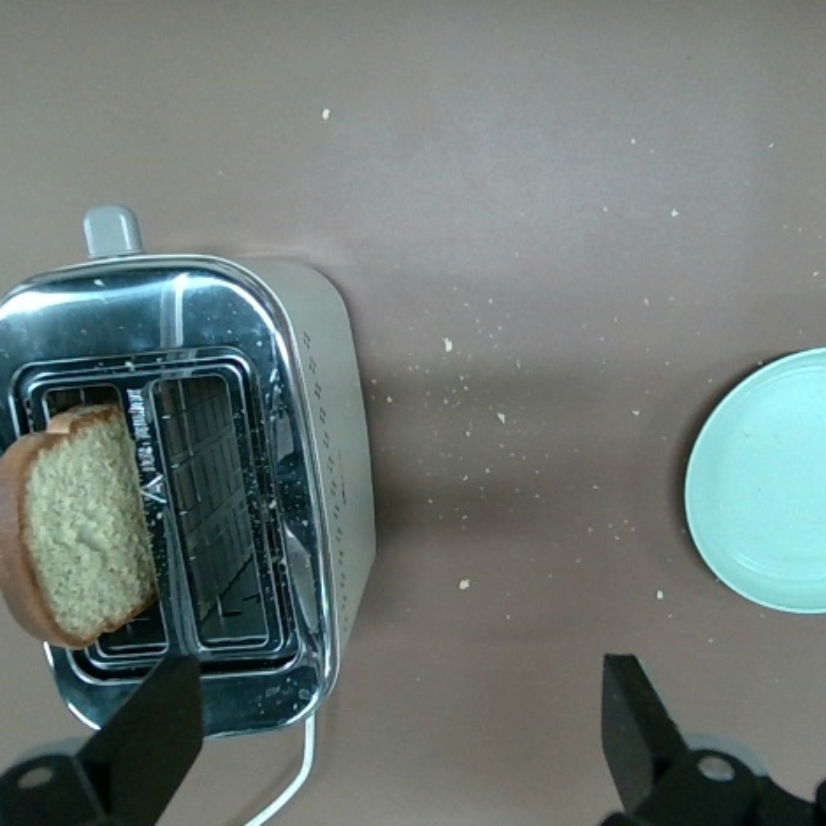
Along the approach axis, how far is the bread slice ahead of the jaws? Tell me briefly. That'd be 14.0 cm.
Going 20 cm along the direction the fingers point: short of the blue plate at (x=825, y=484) still? Answer yes or no. yes
What is the vertical displacement of the toaster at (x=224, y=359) from the gripper axis in the end effector's frame? Tell me briefly. I'd say 7.3 cm up.
Operator check: the blue plate left or right of TCP? Tell me briefly. Looks like right.
How far does the toaster sit to either side of the jaws? Tell me briefly. About 9.2 cm to the left.
Which direction and how far sideways to align the fingertips with the bread slice? Tell me briefly. That's 15.9 cm to the left.
